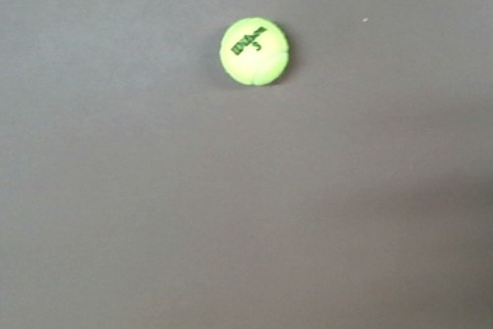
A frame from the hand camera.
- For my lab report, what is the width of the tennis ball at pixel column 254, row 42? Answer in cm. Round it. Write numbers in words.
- Seven centimetres.
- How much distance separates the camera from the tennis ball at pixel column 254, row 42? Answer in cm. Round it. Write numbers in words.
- Fifty-three centimetres.
